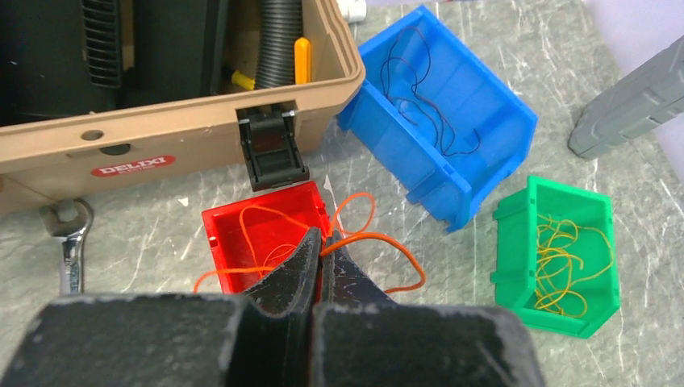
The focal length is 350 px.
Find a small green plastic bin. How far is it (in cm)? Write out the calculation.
Pixel: (554, 199)
Edge pixels: (554, 331), (559, 183)
Span in the image = √((559 − 554)² + (331 − 183)²) = 148 px
True span ≈ 18.3 cm
Depth = focal length × true span ÷ span in the image = 350 × 18.3 ÷ 148 = 43.3 cm
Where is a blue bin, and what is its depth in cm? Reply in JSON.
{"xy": [445, 129], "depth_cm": 52.0}
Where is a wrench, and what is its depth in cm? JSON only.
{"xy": [67, 231], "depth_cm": 37.8}
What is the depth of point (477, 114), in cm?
47.3
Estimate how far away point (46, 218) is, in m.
0.379
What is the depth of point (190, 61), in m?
0.359
